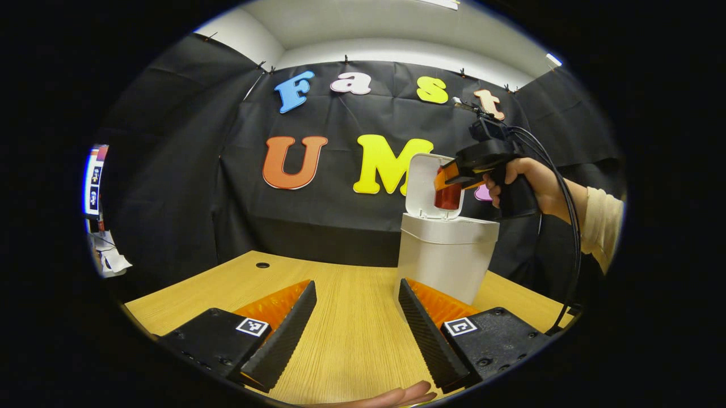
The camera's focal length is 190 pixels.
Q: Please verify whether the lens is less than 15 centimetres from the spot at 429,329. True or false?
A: True.
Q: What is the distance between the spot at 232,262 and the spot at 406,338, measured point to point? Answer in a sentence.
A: In the real scene, the spot at 232,262 and the spot at 406,338 are separated by 63.5 centimetres, point to point.
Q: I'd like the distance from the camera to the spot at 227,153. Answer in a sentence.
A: The distance from the camera to the spot at 227,153 comes out to 66.7 centimetres.
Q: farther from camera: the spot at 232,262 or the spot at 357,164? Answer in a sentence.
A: Of the spot at 232,262 and the spot at 357,164, the one with the larger depth is the spot at 357,164.
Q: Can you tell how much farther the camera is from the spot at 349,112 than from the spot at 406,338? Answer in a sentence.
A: How much farther the spot at 349,112 is than the spot at 406,338 from the camera: 46.4 centimetres.
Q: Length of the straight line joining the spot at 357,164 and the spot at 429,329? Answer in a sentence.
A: The direct distance between the spot at 357,164 and the spot at 429,329 works out to 71.9 centimetres.
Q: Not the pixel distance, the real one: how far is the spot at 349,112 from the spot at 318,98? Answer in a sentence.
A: As the crow flies, the spot at 349,112 to the spot at 318,98 is 20.1 centimetres.
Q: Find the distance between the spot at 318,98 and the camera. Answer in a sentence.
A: The spot at 318,98 lies at roughly 73.2 centimetres from the camera.
